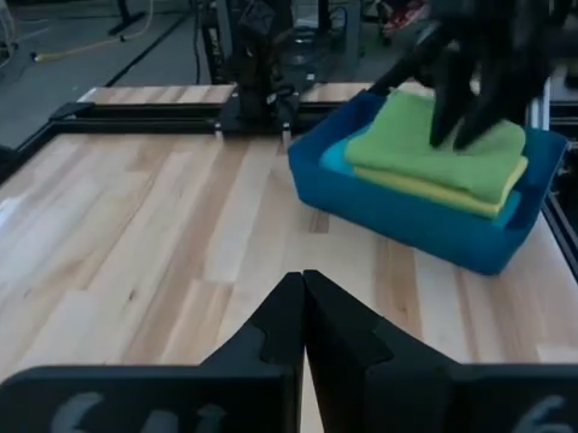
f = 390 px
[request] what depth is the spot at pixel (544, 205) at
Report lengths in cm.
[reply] Around 45.4 centimetres.
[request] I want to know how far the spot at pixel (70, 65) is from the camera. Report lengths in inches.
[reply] Approximately 136.9 inches.
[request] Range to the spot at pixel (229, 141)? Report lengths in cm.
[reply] I'd estimate 61.2 centimetres.
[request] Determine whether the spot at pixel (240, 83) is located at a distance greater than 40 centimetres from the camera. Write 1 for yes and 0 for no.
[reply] 1
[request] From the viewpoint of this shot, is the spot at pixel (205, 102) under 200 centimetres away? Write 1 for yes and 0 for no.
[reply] 1
